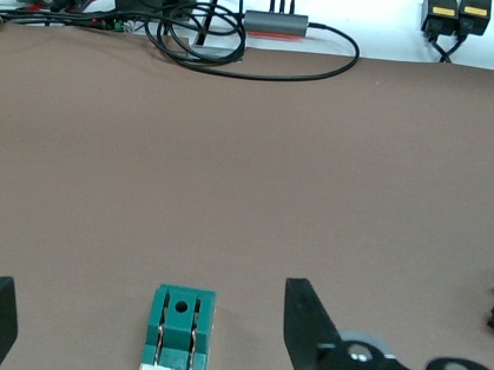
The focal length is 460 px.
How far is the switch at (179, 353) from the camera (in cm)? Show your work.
Real size ≈ 4.3 cm
Opposite edges: (144, 348), (208, 358)
Apparent size = √((208 - 144)² + (358 - 348)²) = 65 px
Distance = focal length · real size / apparent size = 460 · 4.3 / 65 = 30.4 cm
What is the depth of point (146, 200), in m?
0.443
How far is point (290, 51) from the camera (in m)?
0.646
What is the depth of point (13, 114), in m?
0.542
